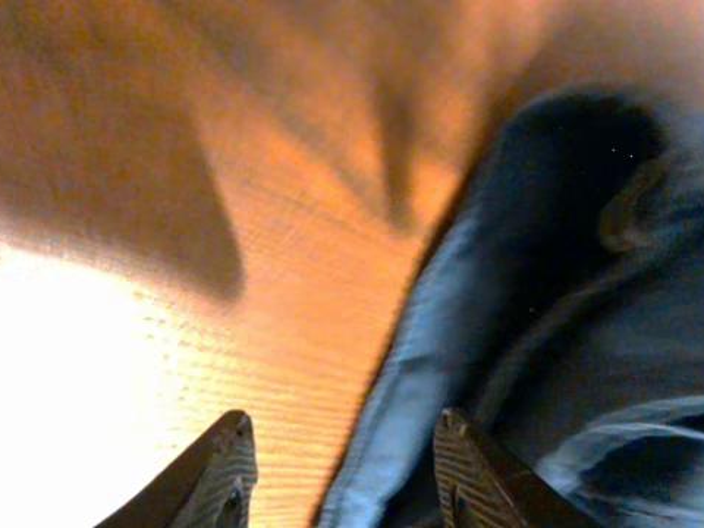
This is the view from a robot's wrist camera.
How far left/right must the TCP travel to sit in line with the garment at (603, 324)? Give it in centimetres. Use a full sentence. The arm's lateral step to align the jaws with the garment at (603, 324) is 7.4 cm right.
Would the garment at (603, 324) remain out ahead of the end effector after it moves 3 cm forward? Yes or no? Yes.
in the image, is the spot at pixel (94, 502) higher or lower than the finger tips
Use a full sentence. In the image, the spot at pixel (94, 502) appears lower than the finger tips.
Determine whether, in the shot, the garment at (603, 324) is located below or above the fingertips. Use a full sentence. The garment at (603, 324) appears above the fingertips in the shot.
